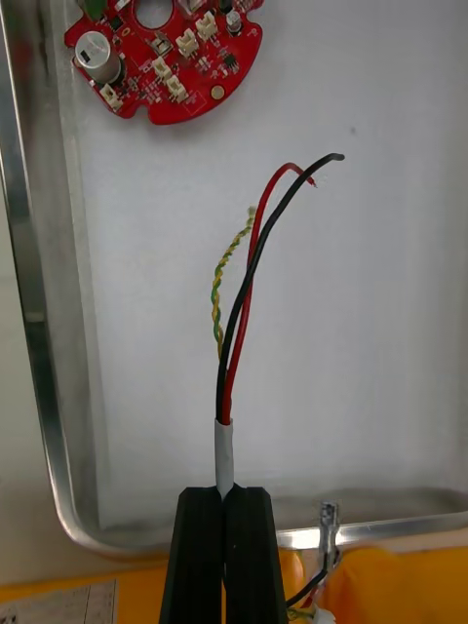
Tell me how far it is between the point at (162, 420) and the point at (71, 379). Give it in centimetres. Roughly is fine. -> Best guess: 6 cm.
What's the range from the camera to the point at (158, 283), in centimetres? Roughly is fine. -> The point at (158, 283) sits about 21 cm away.
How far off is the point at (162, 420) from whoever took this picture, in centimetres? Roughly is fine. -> That's 22 cm.
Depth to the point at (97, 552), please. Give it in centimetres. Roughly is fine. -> Around 20 cm.
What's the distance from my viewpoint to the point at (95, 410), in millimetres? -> Maybe 218 mm.
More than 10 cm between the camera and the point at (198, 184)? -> yes
